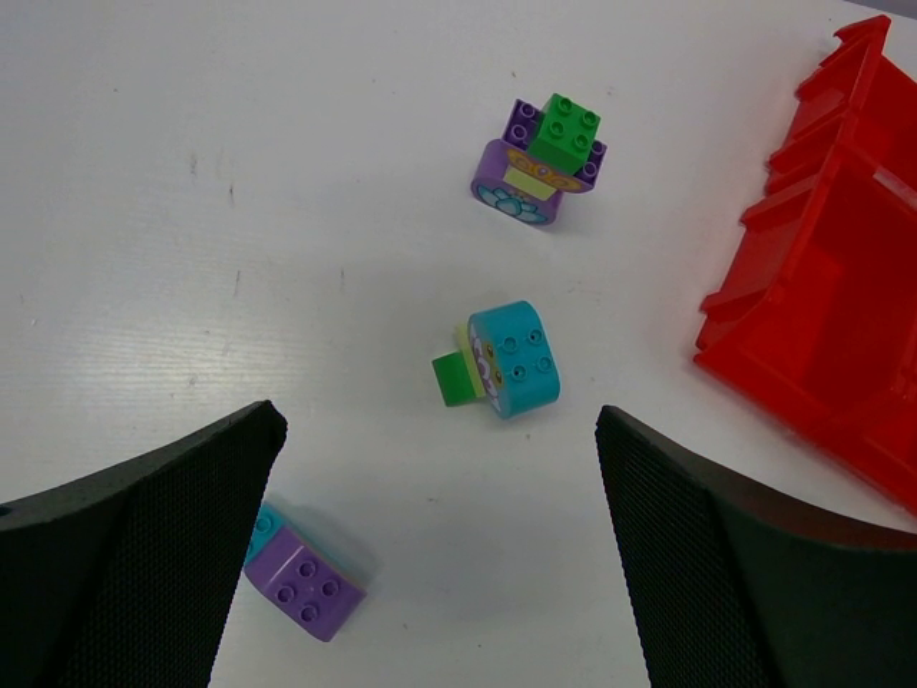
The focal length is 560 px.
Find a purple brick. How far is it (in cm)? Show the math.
Position in the image: (288, 569)
Edges: (262, 549), (345, 620)
Apparent size = sqrt((345 - 262)**2 + (620 - 549)**2) = 109 px
Real size ~ 5.9 cm
Depth = focal length * real size / apparent size = 560 * 5.9 / 109 = 30.3 cm
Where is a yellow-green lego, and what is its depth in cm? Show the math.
Position in the image: (562, 144)
Edges: (552, 165), (576, 105)
Apparent size = sqrt((576 - 552)**2 + (165 - 105)**2) = 65 px
Real size ~ 3.5 cm
Depth = focal length * real size / apparent size = 560 * 3.5 / 65 = 30.2 cm
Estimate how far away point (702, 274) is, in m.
0.441
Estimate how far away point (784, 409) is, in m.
0.407
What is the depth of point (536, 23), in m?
0.436
